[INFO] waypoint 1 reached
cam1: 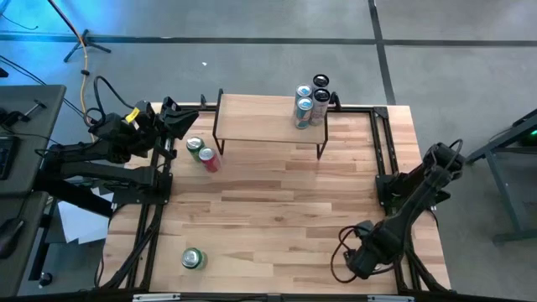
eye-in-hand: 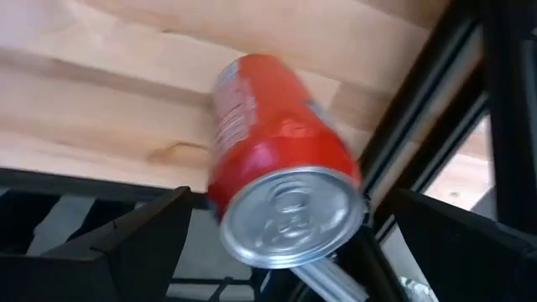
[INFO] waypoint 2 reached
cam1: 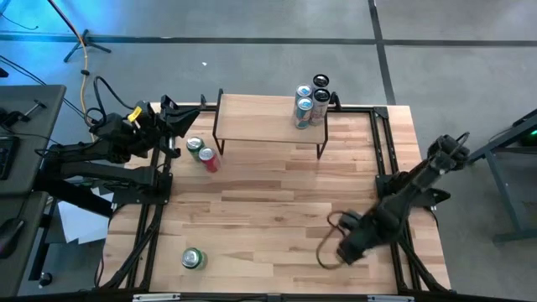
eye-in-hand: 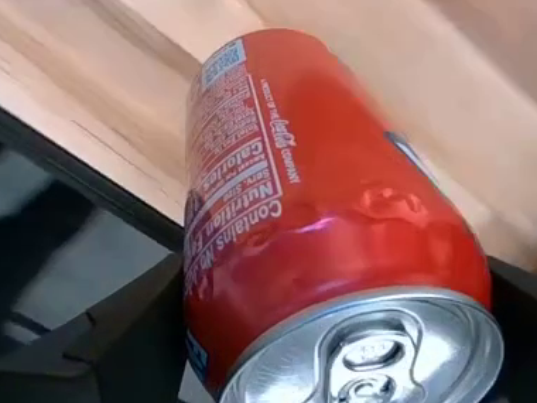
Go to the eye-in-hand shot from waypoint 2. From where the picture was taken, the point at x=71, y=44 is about 23.6 centimetres away.
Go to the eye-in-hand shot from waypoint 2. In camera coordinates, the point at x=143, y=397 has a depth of 7.7 centimetres.
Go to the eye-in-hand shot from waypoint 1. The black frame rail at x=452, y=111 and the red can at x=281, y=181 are 19.9 centimetres apart.
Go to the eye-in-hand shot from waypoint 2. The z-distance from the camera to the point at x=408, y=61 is 20.8 centimetres.
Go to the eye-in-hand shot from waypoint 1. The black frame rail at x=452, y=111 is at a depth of 22.3 centimetres.
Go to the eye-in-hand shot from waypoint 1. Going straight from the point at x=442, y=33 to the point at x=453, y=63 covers 2.2 centimetres.
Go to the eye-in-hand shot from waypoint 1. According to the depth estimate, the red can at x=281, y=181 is 9.3 centimetres from the camera.
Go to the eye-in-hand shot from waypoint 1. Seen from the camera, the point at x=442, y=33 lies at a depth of 19.0 centimetres.
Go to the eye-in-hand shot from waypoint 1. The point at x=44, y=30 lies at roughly 15.9 centimetres from the camera.
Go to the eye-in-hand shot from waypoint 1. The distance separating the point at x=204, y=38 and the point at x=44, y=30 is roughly 9.2 centimetres.
